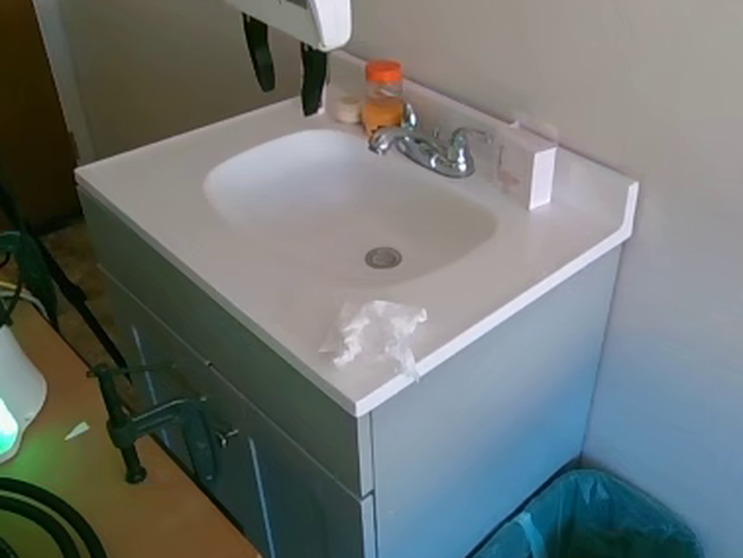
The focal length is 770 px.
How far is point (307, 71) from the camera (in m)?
0.866
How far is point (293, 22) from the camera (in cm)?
83.3
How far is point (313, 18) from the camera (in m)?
0.806
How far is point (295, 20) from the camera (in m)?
0.830
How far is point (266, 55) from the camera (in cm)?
93.2
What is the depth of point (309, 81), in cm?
87.6
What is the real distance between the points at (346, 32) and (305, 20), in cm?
4.5
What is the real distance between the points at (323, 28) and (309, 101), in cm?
11.5
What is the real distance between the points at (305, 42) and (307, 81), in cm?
4.6
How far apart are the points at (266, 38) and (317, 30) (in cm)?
14.1
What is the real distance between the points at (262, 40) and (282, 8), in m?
0.090
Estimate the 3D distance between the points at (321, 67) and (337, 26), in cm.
7.6
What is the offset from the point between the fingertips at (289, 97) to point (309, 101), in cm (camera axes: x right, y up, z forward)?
3.2, -1.3, -3.9
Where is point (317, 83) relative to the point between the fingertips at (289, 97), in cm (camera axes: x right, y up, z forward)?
4.2, 0.6, -4.8
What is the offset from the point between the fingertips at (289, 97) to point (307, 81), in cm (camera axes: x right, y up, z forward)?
3.3, 0.5, -6.1
